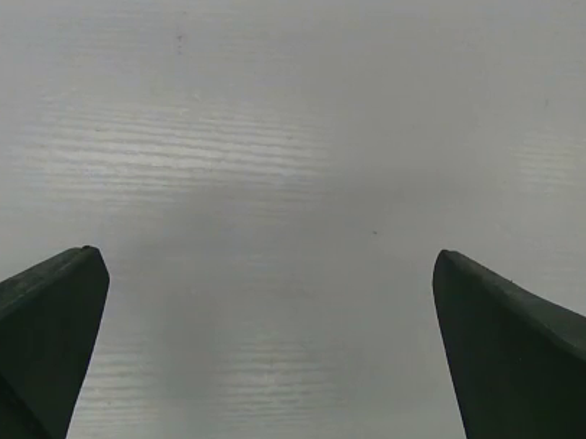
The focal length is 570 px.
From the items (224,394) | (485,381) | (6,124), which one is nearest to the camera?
(485,381)

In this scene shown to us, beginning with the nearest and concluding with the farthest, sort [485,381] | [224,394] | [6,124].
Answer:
1. [485,381]
2. [6,124]
3. [224,394]

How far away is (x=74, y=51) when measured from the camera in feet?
0.809

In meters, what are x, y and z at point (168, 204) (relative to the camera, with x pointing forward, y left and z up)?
(0.256, 0.057, 0.007)

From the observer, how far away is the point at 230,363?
0.865 feet

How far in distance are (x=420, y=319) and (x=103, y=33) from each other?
0.199 meters

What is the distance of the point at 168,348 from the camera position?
25.9cm

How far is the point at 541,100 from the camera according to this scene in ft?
0.926

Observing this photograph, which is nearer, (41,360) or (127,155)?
(41,360)

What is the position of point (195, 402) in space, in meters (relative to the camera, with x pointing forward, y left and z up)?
(0.262, 0.045, -0.084)

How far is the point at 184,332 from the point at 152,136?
0.090m

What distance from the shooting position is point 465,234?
279 millimetres

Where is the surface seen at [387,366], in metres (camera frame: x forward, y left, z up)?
(0.276, -0.045, -0.070)

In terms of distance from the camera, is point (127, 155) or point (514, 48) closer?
point (127, 155)

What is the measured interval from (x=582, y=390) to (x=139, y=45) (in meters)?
0.229

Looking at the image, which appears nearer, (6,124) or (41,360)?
(41,360)

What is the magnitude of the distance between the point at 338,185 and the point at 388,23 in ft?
0.268

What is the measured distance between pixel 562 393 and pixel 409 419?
211mm

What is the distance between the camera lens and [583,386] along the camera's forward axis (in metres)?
0.075

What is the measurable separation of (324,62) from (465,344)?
0.174 m

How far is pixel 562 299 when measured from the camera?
289mm

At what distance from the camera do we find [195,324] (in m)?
0.260

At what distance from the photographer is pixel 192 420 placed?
0.860 feet
